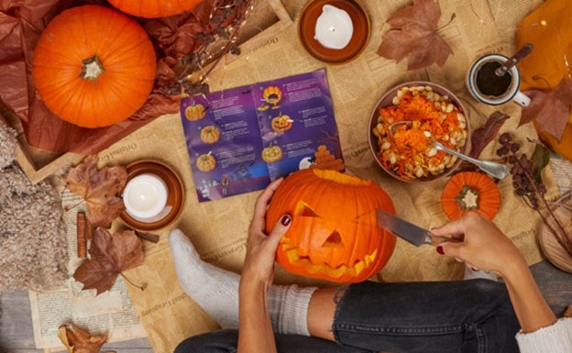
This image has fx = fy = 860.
Query: teleop here, will the bowl of pumpkin pulp fit between the pads at 11 centimeters open? Answer in JSON.
Result: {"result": false}
Query: The white sock at [225, 292] — depth (centimeters)? Roughly is fine. Answer in JSON.
Result: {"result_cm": 145}
Query: Can I get the width of the white sock at [225, 292] (centimeters)? Roughly is fine. Answer in JSON.
Result: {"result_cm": 9}
Query: wondering how long the metal spoon at [480, 163] is
Measure in centimeters. Roughly is fine. Answer in JSON.
Result: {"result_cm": 20}
Query: I'm wondering how far the white sock at [225, 292] is from the bowl of pumpkin pulp at [418, 131]. Measure in centimeters. Roughly is fine. Answer in JSON.
Result: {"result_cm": 42}
Query: What's the distance from my viewpoint to the bowl of pumpkin pulp (centimeters)? Roughly is fine. Answer in JSON.
Result: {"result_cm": 136}
